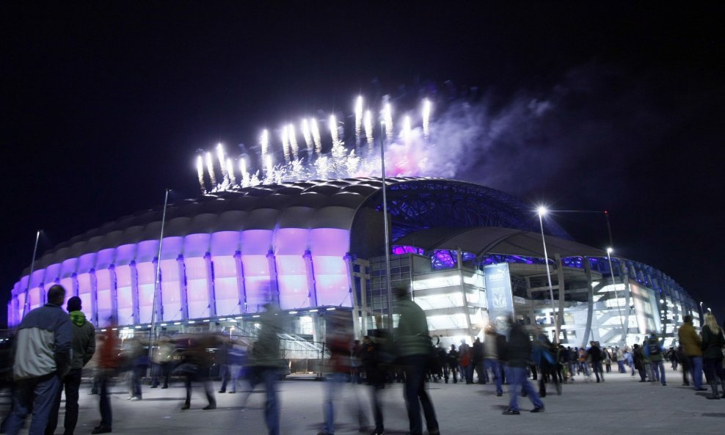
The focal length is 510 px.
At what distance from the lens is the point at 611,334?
53062 millimetres

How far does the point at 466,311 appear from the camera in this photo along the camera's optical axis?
4175cm

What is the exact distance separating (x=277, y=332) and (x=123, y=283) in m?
49.0

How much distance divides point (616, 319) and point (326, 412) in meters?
54.4

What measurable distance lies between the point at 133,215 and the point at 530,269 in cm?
4301

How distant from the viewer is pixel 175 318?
4650cm

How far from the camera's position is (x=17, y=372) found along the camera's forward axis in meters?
5.45

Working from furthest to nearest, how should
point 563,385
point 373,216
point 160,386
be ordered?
1. point 373,216
2. point 160,386
3. point 563,385

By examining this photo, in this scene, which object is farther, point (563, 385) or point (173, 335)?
point (173, 335)

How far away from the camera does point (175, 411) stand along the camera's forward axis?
11336 millimetres

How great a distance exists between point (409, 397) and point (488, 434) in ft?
4.81

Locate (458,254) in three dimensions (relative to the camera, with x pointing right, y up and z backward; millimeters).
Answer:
(8151, -3185, -43344)

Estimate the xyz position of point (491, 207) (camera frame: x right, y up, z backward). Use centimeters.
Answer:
(1672, 124, -6612)

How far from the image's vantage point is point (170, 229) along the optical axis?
160ft

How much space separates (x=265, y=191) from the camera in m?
51.2

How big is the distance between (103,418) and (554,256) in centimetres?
4562

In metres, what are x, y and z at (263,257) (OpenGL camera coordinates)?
(-8.56, -3.50, -44.16)

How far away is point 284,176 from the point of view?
2790 inches

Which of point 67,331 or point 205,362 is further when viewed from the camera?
point 205,362

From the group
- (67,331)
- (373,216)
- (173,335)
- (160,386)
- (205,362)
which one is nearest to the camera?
(67,331)

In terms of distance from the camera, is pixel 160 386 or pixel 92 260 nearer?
pixel 160 386

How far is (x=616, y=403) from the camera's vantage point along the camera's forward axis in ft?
35.2

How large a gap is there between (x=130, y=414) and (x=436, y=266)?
4030 centimetres
